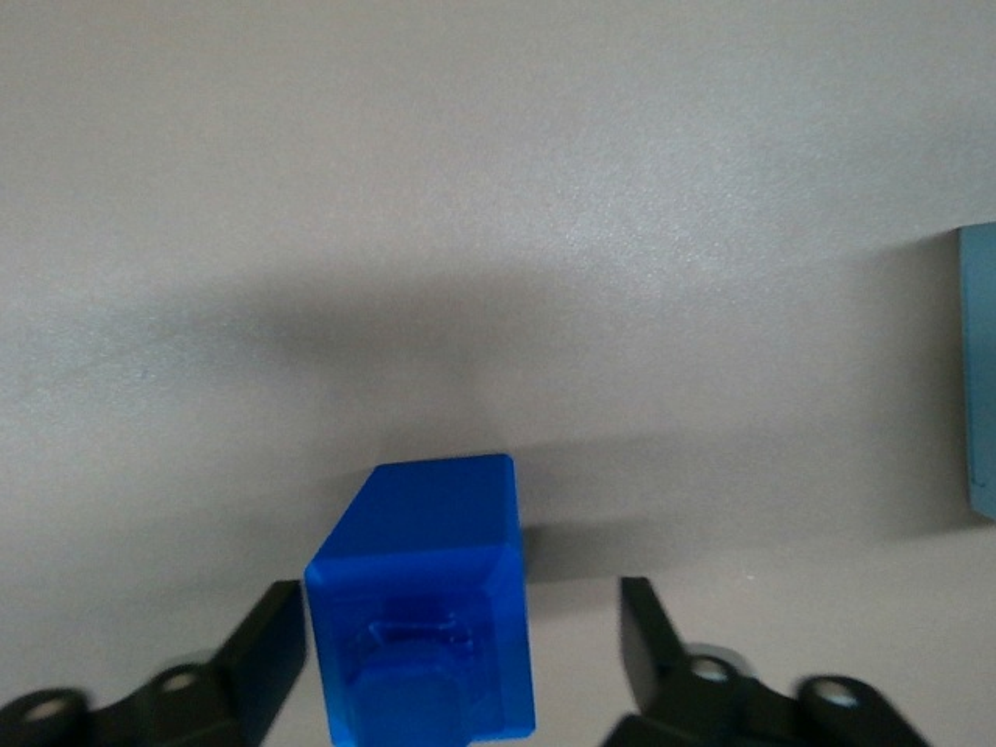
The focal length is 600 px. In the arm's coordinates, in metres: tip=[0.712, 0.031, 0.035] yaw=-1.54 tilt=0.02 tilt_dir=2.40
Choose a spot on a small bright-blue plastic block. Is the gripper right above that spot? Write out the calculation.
Small bright-blue plastic block: pixel (416, 576)
Where the gripper would land: (467, 580)
Error right in the picture ≈ -0.008 m
Error up in the picture ≈ 0.015 m
Picture right, in the arm's axes = (cos(yaw), sin(yaw)) = (cos(-1.54), sin(-1.54)) = (0.031, -1.000)
Picture up, in the arm's axes = (-sin(yaw), cos(yaw)) = (1.000, 0.031)
Move = error right · picture right + error up · picture up = -0.008 · (0.031, -1.000) + 0.015 · (1.000, 0.031) = (0.015, 0.008) m
Goal = tip + move = (0.712, 0.031) + (0.015, 0.008) = (0.727, 0.039) m
Length of the move = √(0.015² + 0.008²) = 0.017 m
Lined up (within 0.02 m)? 0.017 < 0.02, so yes
